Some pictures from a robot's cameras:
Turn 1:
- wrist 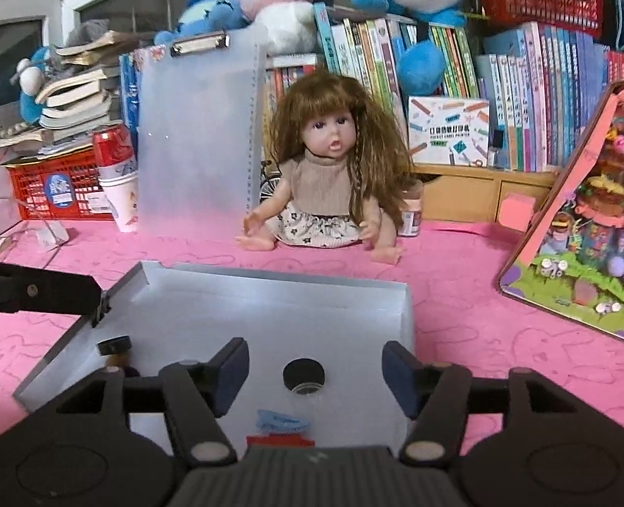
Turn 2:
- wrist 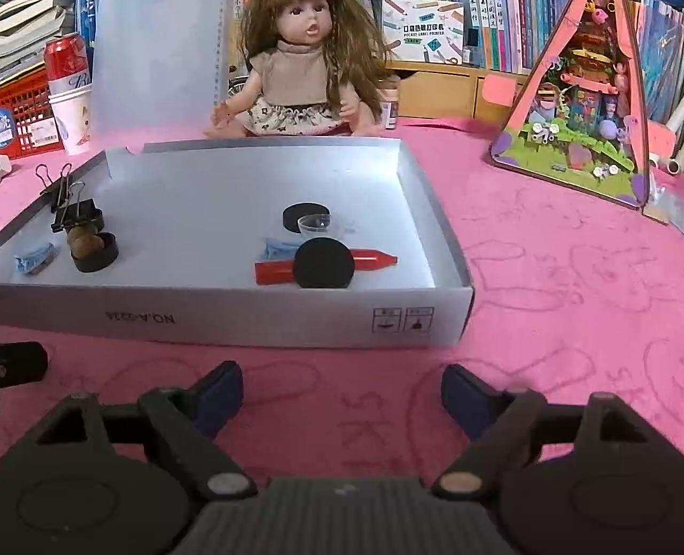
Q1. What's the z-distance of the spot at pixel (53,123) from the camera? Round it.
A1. About 50 centimetres.

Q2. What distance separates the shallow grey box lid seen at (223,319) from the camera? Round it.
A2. About 17 centimetres.

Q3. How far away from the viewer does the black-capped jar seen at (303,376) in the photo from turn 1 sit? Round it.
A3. About 28 centimetres.

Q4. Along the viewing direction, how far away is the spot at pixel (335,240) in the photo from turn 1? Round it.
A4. About 47 centimetres.

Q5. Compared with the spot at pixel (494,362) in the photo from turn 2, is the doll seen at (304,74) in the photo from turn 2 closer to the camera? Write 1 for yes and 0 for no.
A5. 0

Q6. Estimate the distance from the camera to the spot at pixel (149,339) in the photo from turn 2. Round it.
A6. About 18 centimetres.

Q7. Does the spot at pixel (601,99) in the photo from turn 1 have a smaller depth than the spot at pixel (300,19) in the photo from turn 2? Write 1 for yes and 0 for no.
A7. 1

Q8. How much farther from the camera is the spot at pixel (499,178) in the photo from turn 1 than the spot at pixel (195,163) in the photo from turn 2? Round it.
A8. 12 centimetres.

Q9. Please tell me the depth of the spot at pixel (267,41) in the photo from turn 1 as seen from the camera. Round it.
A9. About 46 centimetres.

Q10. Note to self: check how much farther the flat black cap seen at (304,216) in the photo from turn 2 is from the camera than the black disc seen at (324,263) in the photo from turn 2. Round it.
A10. About 6 centimetres.

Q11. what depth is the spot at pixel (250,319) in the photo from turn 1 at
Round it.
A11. About 35 centimetres.

